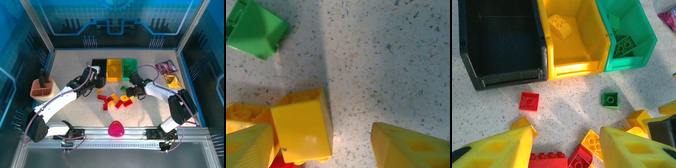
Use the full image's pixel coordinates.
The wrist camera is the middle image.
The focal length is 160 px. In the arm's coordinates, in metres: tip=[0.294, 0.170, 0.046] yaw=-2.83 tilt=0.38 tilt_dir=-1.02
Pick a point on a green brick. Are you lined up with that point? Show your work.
Green brick: pixel (255, 26)
Going straight down, the gripper lands at: (322, 127)
Error right in the image ≈ -0.041 m
Error up in the image ≈ 0.062 m
Image right, in the arm's axes = (cos(yaw), sin(yaw)) = (cos(-2.83), sin(-2.83)) = (-0.952, -0.307)
Image up, in the arm's axes = (-sin(yaw), cos(yaw)) = (0.307, -0.952)
Move = error right * image right + error up * image up = -0.041 * (-0.952, -0.307) + 0.062 * (0.307, -0.952) = (0.058, -0.046) m
Goal = tip + move = (0.294, 0.170) + (0.058, -0.046) = (0.352, 0.124) m
Length of the move = sqrt(0.058^2 + (-0.046)^2) = 0.074 m
Lined up (within 0.02 m)? 0.074 >= 0.02, so no
